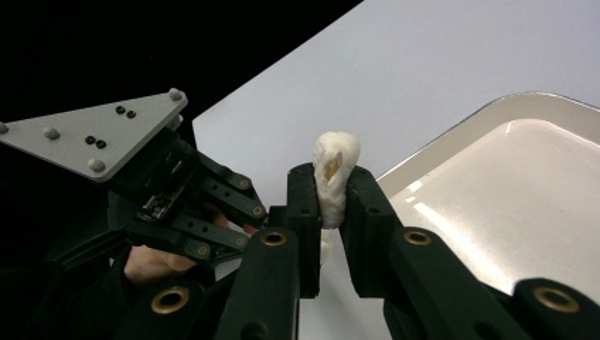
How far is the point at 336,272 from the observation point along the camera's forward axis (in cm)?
20.9

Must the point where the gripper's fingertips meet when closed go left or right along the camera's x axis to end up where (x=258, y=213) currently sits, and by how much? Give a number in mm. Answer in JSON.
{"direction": "left", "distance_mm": 34}

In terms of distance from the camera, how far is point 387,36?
14.76 inches

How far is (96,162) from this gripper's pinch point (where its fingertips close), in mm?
107

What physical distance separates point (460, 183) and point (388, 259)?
0.153 metres

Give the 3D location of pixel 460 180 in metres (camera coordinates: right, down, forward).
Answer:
(0.107, 0.007, 0.204)

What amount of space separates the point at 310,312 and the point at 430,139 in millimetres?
157

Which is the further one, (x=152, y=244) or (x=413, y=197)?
(x=413, y=197)

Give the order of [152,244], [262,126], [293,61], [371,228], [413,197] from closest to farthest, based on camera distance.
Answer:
[371,228]
[152,244]
[413,197]
[262,126]
[293,61]

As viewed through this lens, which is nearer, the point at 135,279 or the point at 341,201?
the point at 341,201

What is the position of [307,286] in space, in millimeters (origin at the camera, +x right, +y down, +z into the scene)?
(2, 31, 82)

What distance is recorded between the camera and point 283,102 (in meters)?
0.396

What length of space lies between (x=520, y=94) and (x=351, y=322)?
0.183m

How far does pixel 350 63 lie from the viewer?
1.237ft

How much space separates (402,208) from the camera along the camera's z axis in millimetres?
213

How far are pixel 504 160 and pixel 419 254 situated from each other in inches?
6.76

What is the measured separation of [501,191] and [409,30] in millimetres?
246

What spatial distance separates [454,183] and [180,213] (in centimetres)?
18.0

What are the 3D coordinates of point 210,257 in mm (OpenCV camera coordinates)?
(-53, 51, 181)

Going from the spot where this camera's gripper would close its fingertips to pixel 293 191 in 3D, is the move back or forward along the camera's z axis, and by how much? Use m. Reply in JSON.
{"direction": "back", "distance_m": 0.023}

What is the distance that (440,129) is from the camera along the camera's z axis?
0.243 m

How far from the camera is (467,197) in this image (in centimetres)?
19.4

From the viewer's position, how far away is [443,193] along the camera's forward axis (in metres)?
0.204

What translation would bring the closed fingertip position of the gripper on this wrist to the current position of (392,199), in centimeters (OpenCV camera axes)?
(5.8, 1.5, 10.9)

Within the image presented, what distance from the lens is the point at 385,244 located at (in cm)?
7.7

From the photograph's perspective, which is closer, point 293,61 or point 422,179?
point 422,179

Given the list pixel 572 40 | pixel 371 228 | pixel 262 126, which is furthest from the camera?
pixel 262 126
